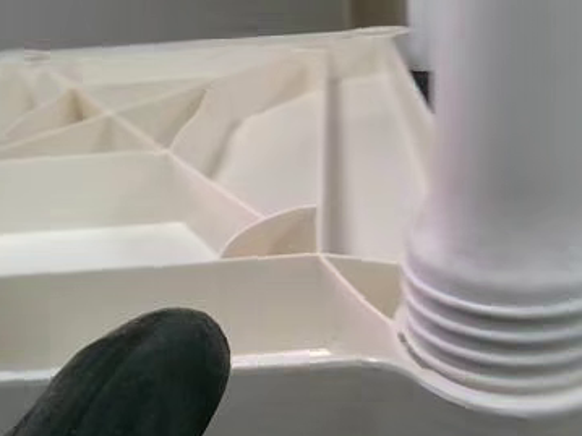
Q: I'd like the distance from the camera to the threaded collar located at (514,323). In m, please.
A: Approximately 0.13 m.
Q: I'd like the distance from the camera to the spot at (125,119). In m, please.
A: Approximately 0.40 m.
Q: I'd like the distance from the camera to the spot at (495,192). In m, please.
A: Approximately 0.12 m.
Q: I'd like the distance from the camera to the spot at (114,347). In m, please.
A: Approximately 0.08 m.
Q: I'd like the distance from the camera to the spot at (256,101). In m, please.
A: Approximately 0.41 m.
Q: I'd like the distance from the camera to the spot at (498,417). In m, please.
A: Approximately 0.13 m.
